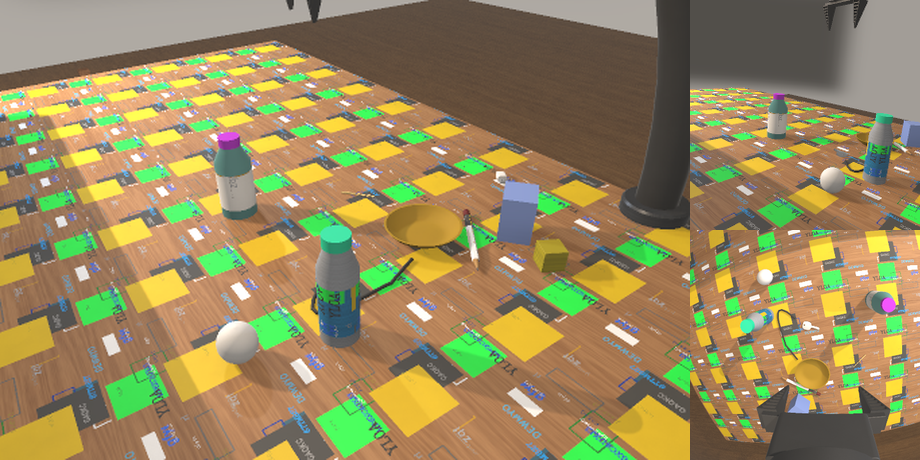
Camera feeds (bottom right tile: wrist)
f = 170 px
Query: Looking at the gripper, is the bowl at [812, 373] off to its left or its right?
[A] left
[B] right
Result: [A]
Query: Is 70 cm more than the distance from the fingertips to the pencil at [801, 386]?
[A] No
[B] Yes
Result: [B]
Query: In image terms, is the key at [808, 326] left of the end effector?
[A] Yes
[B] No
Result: [A]
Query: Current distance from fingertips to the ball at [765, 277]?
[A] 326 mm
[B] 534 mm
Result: [A]
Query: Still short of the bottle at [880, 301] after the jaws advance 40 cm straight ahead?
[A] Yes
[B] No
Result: [B]
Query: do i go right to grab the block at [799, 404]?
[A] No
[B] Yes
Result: [A]
